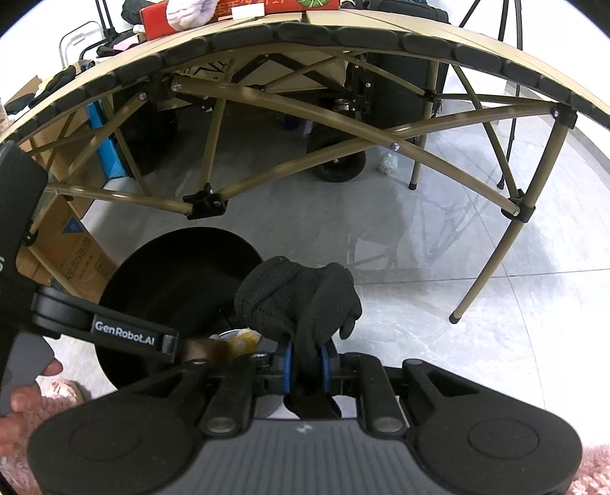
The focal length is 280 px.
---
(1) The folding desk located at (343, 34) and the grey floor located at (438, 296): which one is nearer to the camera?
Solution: the folding desk
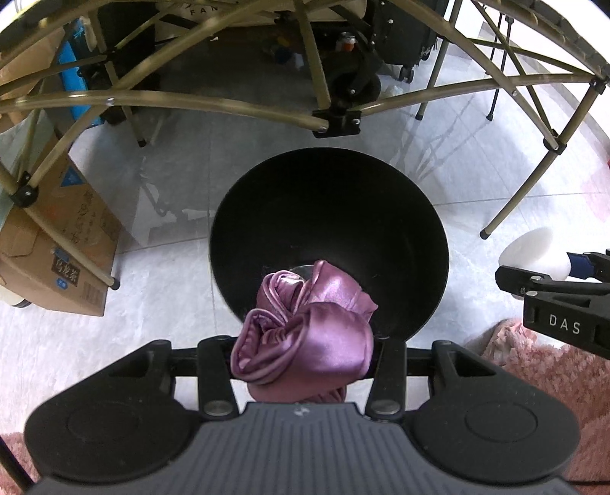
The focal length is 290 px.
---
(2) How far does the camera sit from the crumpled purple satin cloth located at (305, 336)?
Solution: 101 millimetres
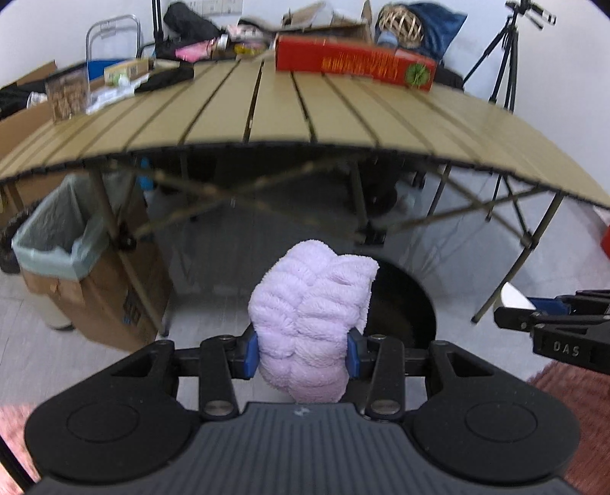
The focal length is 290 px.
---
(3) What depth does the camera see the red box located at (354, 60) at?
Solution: 451 millimetres
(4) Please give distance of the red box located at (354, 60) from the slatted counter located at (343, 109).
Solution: 252 millimetres
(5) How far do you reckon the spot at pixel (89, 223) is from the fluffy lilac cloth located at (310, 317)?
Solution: 404 millimetres
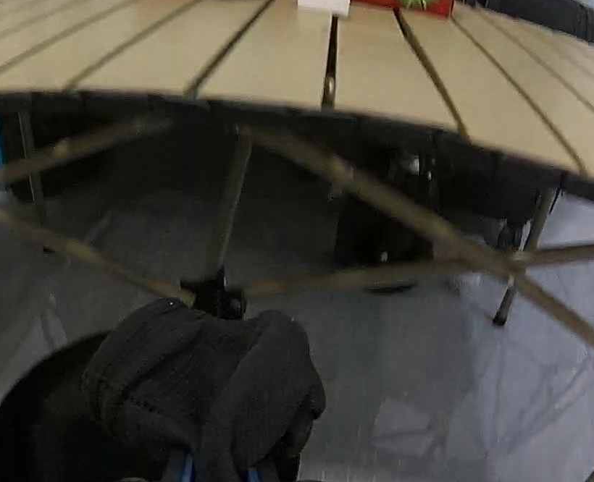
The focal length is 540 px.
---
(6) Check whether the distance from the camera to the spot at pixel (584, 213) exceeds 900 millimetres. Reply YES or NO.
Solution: YES
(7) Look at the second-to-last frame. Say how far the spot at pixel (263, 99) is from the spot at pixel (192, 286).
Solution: 544 millimetres
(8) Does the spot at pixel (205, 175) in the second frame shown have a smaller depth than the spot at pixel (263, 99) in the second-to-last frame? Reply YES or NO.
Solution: NO
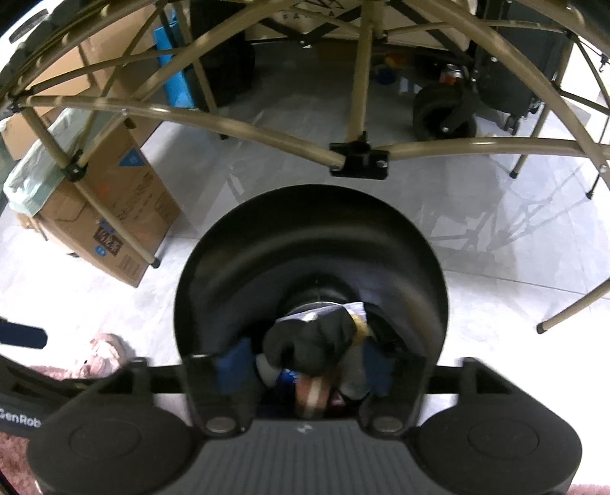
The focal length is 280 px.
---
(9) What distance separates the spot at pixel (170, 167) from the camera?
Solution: 705 millimetres
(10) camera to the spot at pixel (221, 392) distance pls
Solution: 68 millimetres
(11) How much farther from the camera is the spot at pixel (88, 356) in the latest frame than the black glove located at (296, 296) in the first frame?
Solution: 260 millimetres
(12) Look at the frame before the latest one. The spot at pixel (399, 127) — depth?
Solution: 217 millimetres
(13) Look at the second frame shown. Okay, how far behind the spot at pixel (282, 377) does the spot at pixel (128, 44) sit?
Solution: 313 millimetres
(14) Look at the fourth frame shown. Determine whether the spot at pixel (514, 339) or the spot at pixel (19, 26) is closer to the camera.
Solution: the spot at pixel (19, 26)
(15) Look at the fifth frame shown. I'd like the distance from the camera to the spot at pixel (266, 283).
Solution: 358 millimetres
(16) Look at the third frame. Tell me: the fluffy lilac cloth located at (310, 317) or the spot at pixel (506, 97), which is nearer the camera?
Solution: the fluffy lilac cloth located at (310, 317)
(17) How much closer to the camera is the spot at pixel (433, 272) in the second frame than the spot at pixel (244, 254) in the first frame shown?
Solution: 80 millimetres
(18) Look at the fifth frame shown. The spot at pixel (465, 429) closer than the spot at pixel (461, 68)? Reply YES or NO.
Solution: YES
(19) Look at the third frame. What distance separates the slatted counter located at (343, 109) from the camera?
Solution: 308 millimetres
